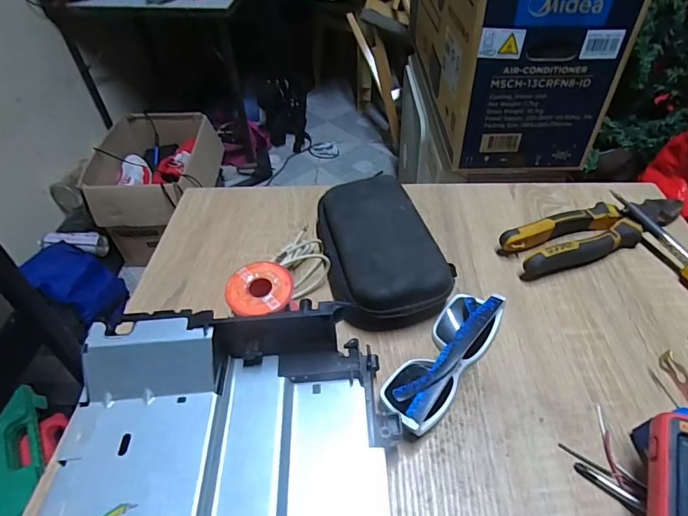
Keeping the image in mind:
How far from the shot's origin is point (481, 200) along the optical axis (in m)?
0.499

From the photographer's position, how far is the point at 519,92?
28.25 inches

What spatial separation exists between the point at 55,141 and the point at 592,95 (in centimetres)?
157.0

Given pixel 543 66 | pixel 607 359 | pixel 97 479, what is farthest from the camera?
pixel 543 66

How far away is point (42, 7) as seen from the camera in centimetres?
139.6

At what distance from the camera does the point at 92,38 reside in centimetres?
152.2

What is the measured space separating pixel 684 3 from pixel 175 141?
1426 mm

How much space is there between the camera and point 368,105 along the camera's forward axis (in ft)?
6.665

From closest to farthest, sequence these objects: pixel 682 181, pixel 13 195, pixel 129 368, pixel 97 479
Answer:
pixel 97 479 < pixel 129 368 < pixel 682 181 < pixel 13 195

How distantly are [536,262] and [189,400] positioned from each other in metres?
0.318

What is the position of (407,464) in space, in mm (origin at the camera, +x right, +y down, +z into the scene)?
(46, 146, 297)

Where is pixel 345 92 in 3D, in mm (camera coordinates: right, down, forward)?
(13, -892, 2303)

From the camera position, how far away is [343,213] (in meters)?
0.425

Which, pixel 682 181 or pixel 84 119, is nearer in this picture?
pixel 682 181

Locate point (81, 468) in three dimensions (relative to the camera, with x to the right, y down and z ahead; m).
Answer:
(-0.145, 0.118, 0.252)

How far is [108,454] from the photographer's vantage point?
0.839 ft

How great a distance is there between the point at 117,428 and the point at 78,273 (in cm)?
111.4

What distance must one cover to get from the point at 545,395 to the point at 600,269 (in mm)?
167

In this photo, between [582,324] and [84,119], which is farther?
[84,119]

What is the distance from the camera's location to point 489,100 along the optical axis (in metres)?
0.728

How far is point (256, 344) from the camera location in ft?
0.969

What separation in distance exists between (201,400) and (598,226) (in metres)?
0.423

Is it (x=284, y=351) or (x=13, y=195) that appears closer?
(x=284, y=351)
